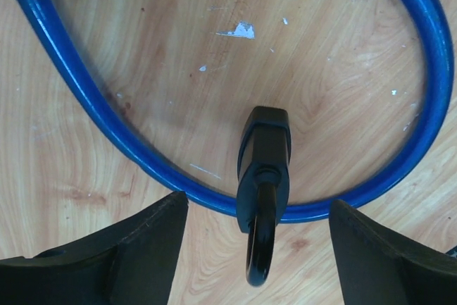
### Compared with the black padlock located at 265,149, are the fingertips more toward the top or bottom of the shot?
The fingertips are closer to the bottom edge than the black padlock located at 265,149.

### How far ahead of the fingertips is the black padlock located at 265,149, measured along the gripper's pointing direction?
The black padlock located at 265,149 is 1.6 cm ahead.

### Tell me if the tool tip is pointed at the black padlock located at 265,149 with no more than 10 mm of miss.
no

